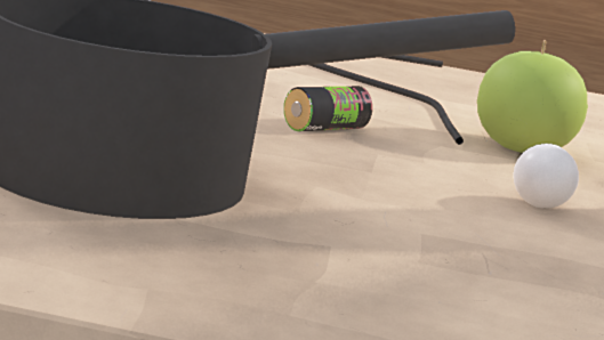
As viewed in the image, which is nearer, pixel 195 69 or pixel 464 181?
pixel 195 69

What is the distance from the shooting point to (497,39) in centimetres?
88.3

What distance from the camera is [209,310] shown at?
64.9cm

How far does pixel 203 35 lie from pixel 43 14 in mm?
103

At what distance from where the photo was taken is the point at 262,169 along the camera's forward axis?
897mm

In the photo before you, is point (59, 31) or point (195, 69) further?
point (59, 31)

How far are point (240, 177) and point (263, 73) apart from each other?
63mm

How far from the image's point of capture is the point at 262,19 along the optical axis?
5.066 ft

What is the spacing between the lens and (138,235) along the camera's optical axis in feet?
2.409

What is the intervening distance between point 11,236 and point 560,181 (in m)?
0.372

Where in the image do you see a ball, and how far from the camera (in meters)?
(546, 176), 0.893 meters

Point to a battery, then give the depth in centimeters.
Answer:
(328, 107), 100.4 centimeters

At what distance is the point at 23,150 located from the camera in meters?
0.757

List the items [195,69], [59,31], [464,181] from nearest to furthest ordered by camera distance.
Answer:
[195,69] < [59,31] < [464,181]

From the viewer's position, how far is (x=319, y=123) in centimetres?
100.4

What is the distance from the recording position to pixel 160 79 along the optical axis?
737 millimetres

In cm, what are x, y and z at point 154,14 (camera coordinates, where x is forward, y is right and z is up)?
(89.0, -9.6, 10.2)

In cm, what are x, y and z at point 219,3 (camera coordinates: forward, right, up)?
(154.5, -9.3, 18.9)

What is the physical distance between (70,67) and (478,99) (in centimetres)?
41.1
